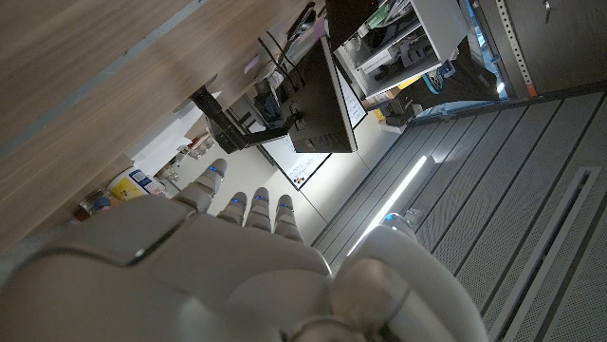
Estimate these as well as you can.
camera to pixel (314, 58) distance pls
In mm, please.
744 millimeters
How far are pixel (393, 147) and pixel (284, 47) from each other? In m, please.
2.237 meters
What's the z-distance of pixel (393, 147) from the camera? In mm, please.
2802 millimeters
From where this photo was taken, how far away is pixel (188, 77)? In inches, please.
16.1 inches
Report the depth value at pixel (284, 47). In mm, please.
1013 millimeters
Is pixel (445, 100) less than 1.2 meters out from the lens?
no
